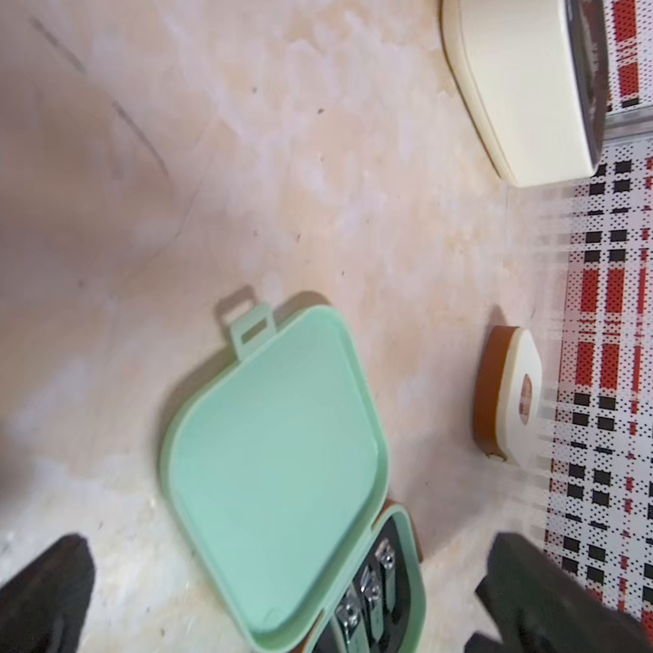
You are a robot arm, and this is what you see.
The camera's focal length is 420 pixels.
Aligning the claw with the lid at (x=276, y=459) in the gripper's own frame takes 0.1 in left and 1.4 in down.
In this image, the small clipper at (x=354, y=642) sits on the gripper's right.
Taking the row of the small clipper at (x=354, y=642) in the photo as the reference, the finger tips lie above it.
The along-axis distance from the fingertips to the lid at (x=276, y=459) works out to 2.6 in.
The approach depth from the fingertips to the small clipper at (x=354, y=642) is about 2.0 in.
